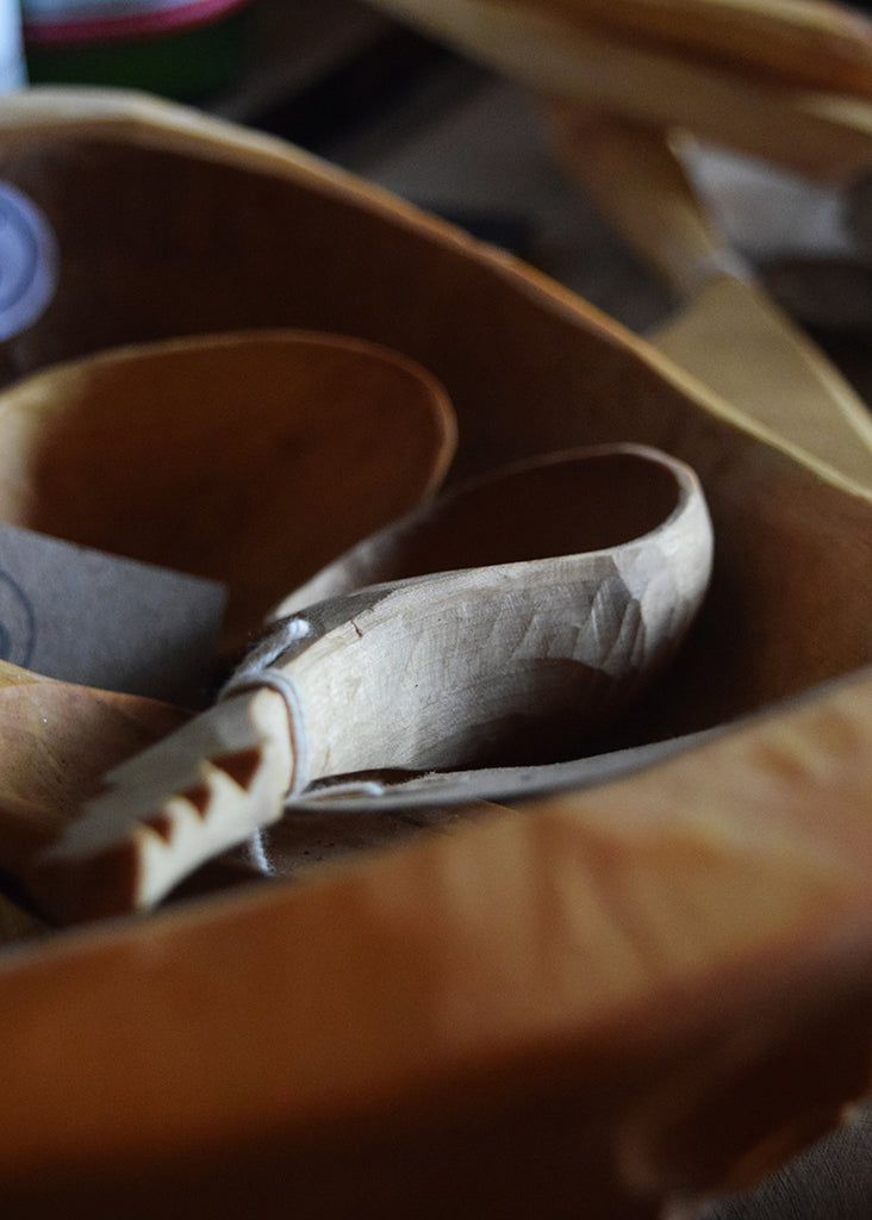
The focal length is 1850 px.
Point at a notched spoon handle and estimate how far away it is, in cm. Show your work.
Pixel: (172, 810)
Opposite edges: (45, 908), (287, 720)
Apparent span = sqrt((287 - 45)^2 + (908 - 720)^2) = 306 px
Real span: about 5.2 cm
Distance from the camera = focal length * real span / apparent span = 1850 * 5.2 / 306 = 31.4 cm
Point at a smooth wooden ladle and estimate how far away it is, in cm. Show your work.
Pixel: (418, 665)
Opposite edges: (33, 890), (702, 504)
Apparent span = sqrt((702 - 33)^2 + (890 - 504)^2) = 772 px
Real span: about 16.0 cm
Distance from the camera = focal length * real span / apparent span = 1850 * 16.0 / 772 = 38.3 cm
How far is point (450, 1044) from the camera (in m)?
0.257
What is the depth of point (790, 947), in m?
0.264
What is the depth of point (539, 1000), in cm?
26.0
